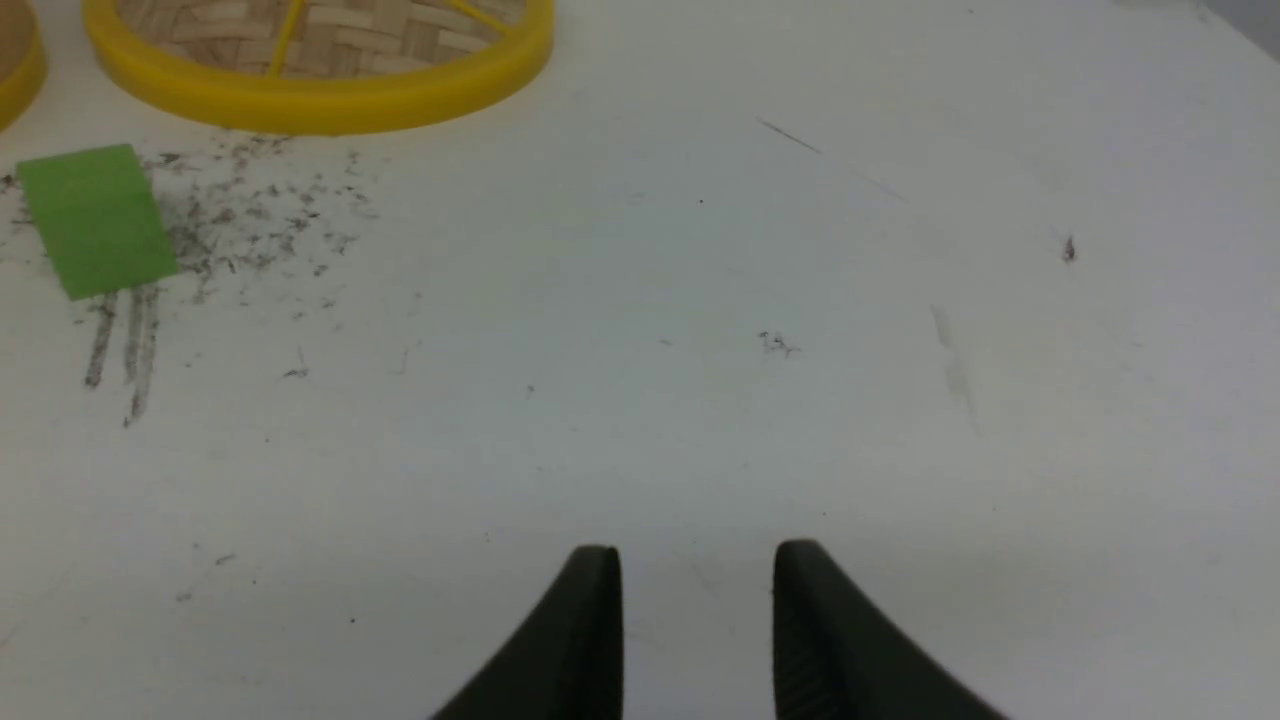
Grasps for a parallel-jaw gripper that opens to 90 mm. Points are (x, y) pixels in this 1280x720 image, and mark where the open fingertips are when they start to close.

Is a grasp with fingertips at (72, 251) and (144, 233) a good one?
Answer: No

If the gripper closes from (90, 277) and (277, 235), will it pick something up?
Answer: No

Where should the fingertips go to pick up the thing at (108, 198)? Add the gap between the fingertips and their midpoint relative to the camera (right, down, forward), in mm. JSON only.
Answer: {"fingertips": [[11, 263], [200, 222]], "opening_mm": 59, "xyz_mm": [-187, -46, 310]}

